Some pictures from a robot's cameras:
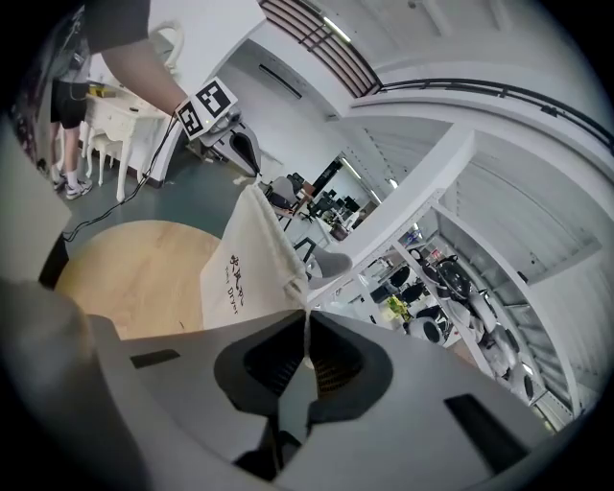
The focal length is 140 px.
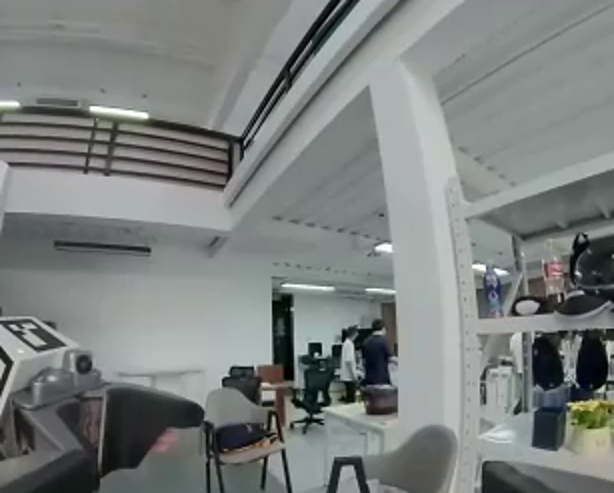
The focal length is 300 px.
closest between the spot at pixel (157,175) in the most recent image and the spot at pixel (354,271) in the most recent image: the spot at pixel (157,175) in the most recent image
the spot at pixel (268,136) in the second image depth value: 2.3 meters
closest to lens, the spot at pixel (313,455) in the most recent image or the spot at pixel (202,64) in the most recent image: the spot at pixel (313,455) in the most recent image
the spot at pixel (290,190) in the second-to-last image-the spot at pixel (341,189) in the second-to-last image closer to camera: the spot at pixel (290,190) in the second-to-last image
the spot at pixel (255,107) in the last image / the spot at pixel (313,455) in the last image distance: 5.0 meters
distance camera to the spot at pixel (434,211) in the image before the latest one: 0.9 meters
